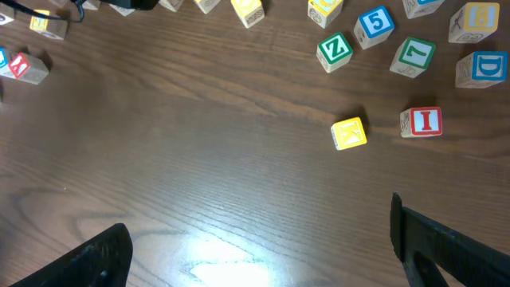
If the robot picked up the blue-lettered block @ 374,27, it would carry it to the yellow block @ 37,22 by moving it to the left in the frame.
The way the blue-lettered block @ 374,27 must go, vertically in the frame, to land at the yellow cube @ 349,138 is down.
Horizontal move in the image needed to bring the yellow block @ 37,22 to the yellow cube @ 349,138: right.
